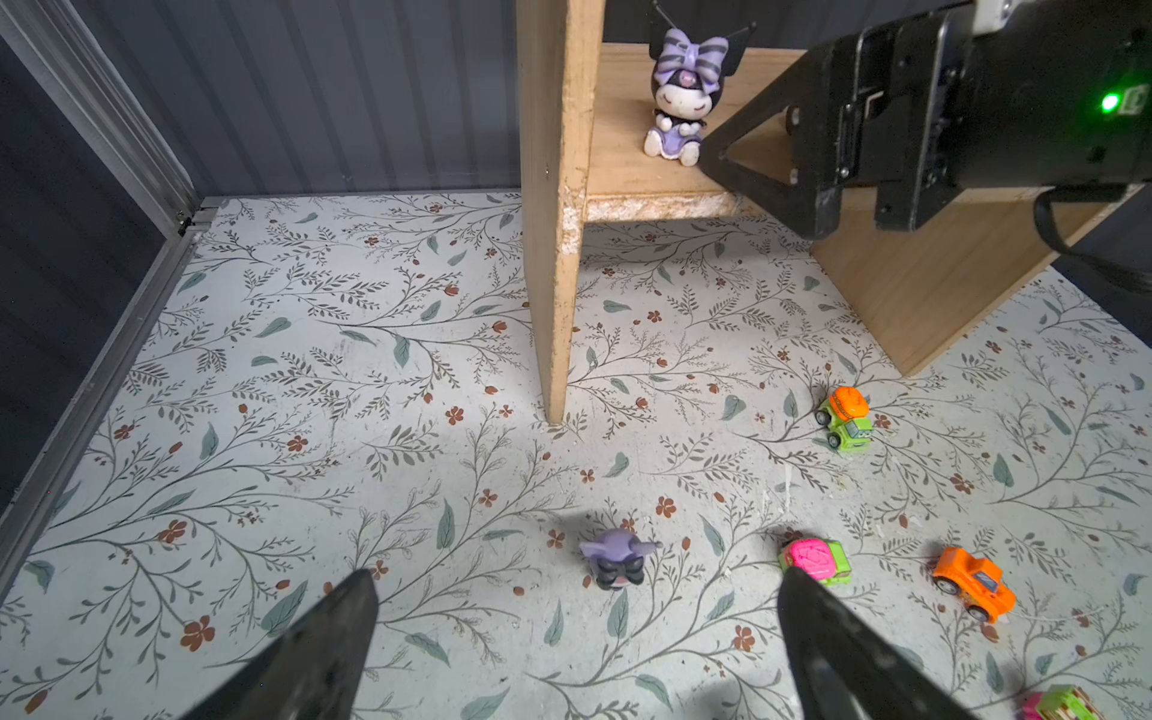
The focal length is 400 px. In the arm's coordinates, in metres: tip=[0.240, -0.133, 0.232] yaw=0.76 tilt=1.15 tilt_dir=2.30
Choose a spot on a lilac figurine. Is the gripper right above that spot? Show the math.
Lilac figurine: at (690, 73)
Spot straight below the gripper: (550, 668)
Gap right in the picture ≈ 0.054 m
Gap up in the picture ≈ 0.202 m
Picture right, in the arm's axes = (cos(yaw), sin(yaw)) = (cos(0.76), sin(0.76)) = (0.725, 0.689)
Picture up, in the arm's axes = (-sin(yaw), cos(yaw)) = (-0.689, 0.725)
Move = gap right × picture right + gap up × picture up = 0.054 × (0.725, 0.689) + 0.202 × (-0.689, 0.725) = (-0.100, 0.184) m
Target = tip + move = (0.240, -0.133) + (-0.100, 0.184) = (0.140, 0.051) m
Distance to move = √((-0.100)² + 0.184²) = 0.209 m
Lined up (within 0.02 m)? 0.209 ≥ 0.02, so no
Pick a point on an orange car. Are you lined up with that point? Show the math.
Orange car: at (966, 576)
Spot straight below the gripper: (550, 668)
Gap right in the picture ≈ 0.305 m
Gap up in the picture ≈ 0.049 m
Picture right, in the arm's axes = (cos(yaw), sin(yaw)) = (cos(0.76), sin(0.76)) = (0.725, 0.689)
Picture up, in the arm's axes = (-sin(yaw), cos(yaw)) = (-0.689, 0.725)
Move = gap right × picture right + gap up × picture up = 0.305 × (0.725, 0.689) + 0.049 × (-0.689, 0.725) = (0.187, 0.246) m
Target = tip + move = (0.240, -0.133) + (0.187, 0.246) = (0.427, 0.113) m
Distance to move = √(0.187² + 0.246²) = 0.309 m
Lined up (within 0.02 m)? 0.309 ≥ 0.02, so no
